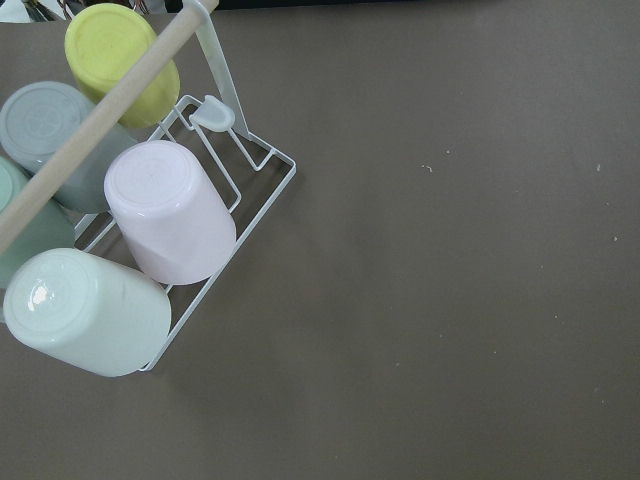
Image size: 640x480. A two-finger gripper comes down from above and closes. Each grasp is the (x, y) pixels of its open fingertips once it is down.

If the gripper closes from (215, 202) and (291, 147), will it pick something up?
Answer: No

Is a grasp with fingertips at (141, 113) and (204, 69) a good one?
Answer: No

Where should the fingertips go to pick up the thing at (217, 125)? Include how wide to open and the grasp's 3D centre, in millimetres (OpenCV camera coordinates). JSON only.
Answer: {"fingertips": [[203, 159], [242, 113]], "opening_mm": 41, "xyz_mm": [-64, -70, 307]}

